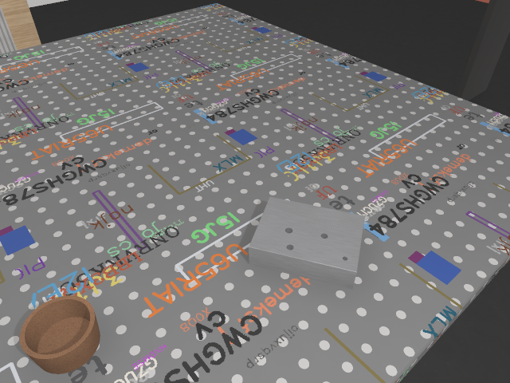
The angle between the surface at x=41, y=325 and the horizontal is 85 deg.
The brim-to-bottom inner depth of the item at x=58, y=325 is 30 mm.
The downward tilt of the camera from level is 41 deg.
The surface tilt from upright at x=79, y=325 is 90 deg.
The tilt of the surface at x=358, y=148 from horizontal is 0 deg.
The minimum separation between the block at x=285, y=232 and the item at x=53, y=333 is 183 mm.
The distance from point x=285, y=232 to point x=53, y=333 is 283 mm.
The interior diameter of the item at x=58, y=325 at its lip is 62 mm.
